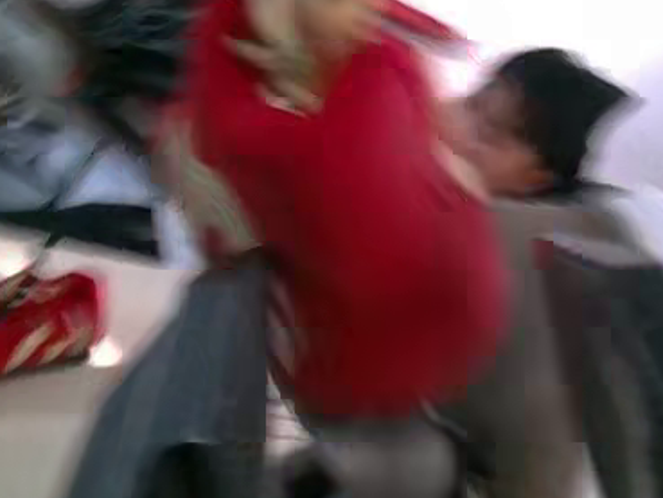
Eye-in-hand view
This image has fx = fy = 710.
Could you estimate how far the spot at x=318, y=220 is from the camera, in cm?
9.9 cm.
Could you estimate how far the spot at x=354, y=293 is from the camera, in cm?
10.0 cm.
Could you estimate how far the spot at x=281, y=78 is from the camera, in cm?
10.7 cm.
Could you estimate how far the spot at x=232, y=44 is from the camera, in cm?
11.0 cm.
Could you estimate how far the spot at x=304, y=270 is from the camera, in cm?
10.1 cm.
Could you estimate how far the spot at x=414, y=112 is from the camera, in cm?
10.6 cm.
